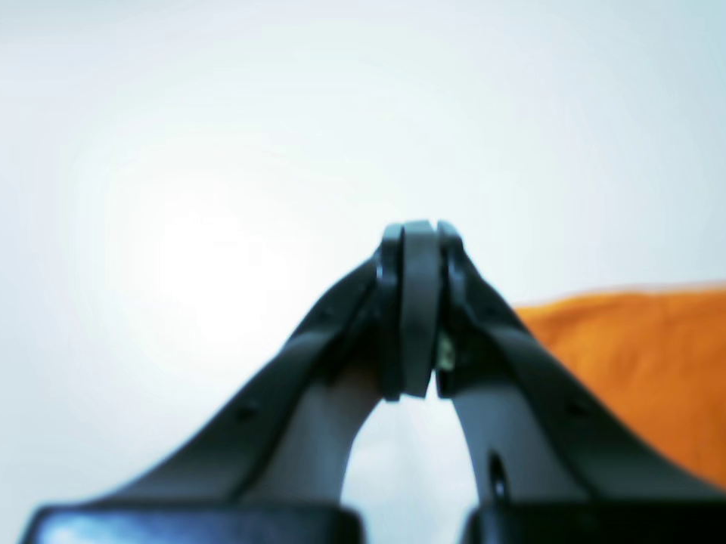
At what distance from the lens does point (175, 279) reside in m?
0.280

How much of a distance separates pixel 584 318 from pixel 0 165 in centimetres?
44.5

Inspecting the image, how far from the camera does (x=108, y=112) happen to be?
36.0 centimetres

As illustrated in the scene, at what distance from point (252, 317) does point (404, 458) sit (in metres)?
0.120

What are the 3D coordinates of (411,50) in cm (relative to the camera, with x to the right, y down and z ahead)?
(3.8, -16.9, 31.2)

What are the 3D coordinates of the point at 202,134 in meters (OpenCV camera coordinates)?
(-0.118, -0.103, 0.326)

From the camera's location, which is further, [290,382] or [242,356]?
[242,356]

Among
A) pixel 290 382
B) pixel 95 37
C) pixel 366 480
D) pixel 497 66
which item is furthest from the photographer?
pixel 95 37

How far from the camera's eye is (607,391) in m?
0.193

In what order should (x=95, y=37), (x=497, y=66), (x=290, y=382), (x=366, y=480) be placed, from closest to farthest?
(x=290, y=382)
(x=366, y=480)
(x=497, y=66)
(x=95, y=37)

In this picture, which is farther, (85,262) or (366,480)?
(85,262)

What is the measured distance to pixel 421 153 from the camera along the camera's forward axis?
273 millimetres

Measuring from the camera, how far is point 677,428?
18.1 centimetres

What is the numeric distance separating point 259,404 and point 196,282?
227 millimetres

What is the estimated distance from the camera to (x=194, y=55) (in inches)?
14.45

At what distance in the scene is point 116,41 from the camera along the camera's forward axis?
15.62 inches

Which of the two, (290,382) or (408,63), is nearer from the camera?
(290,382)

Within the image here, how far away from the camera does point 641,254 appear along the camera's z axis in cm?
21.3

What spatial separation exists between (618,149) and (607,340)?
0.123 metres

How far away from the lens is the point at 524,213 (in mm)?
239

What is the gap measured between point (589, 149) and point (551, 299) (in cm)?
10.5

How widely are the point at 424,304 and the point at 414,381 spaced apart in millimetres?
22

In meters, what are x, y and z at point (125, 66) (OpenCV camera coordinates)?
(-0.200, -0.176, 0.379)
